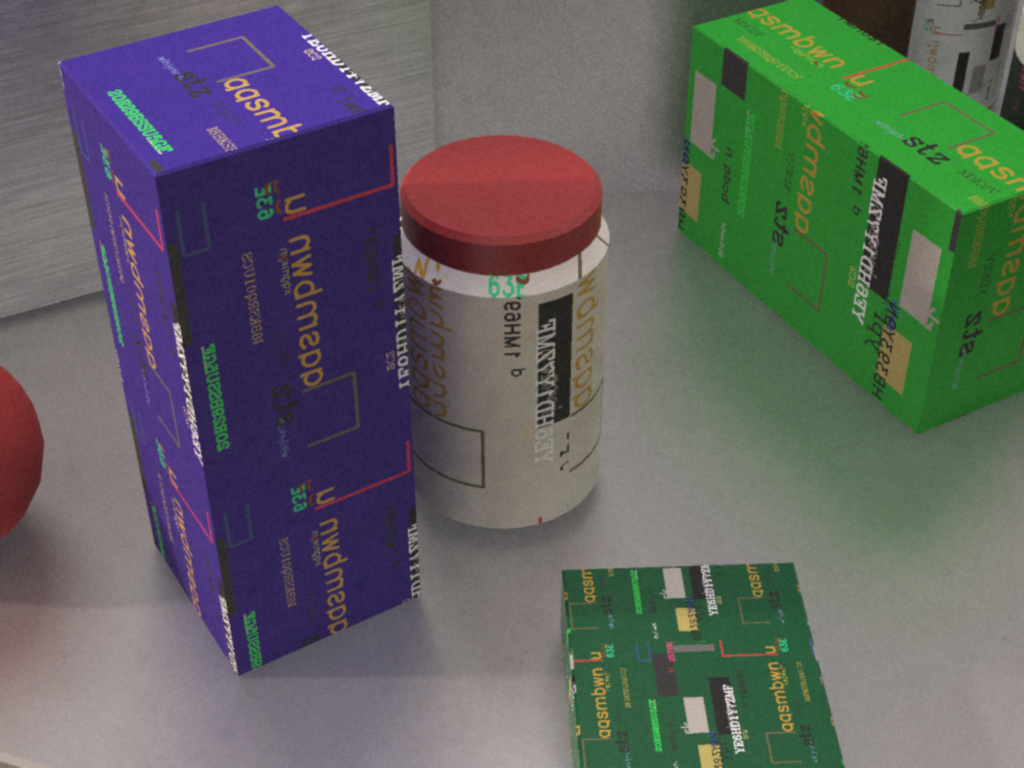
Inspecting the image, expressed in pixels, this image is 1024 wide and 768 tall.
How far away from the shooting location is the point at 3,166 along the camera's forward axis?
2.080ft

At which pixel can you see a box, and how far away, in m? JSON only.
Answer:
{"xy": [256, 321], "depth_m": 0.445}

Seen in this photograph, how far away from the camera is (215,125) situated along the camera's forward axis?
42.1cm

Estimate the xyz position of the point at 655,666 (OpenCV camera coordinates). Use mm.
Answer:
(44, 87, 488)

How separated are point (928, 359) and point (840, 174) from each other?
78 mm

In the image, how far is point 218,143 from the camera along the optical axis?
1.358ft

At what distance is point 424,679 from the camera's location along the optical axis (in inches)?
20.55

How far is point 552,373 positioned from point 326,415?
8.6 cm

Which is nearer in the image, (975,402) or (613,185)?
(975,402)

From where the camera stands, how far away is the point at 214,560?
19.43 inches

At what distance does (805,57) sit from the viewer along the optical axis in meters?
0.642

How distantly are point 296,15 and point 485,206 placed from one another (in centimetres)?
19.4

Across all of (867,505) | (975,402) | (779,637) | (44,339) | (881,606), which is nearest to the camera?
(779,637)

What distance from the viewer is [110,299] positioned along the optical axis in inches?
19.52

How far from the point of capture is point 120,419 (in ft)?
2.051

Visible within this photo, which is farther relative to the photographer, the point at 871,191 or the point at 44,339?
the point at 44,339

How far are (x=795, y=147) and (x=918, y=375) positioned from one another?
102 millimetres

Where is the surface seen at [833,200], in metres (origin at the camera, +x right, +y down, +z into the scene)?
(0.125, -0.071, 0.616)
